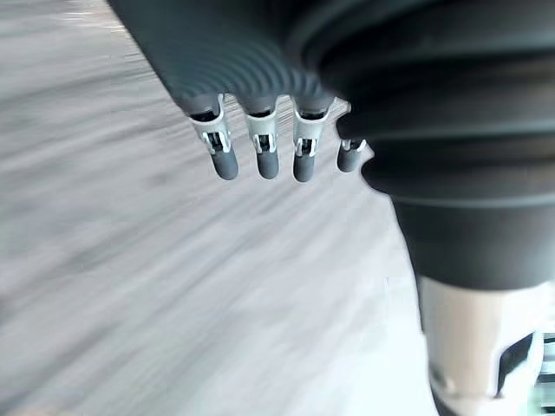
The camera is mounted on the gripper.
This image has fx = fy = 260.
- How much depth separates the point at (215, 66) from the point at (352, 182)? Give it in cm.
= 99.4
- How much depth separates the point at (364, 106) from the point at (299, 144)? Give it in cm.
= 10.4
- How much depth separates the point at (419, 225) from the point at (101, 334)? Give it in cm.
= 43.7
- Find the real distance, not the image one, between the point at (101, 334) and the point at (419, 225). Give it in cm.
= 62.5
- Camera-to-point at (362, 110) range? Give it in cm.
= 6.2
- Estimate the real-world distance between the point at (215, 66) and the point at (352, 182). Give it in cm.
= 104.2
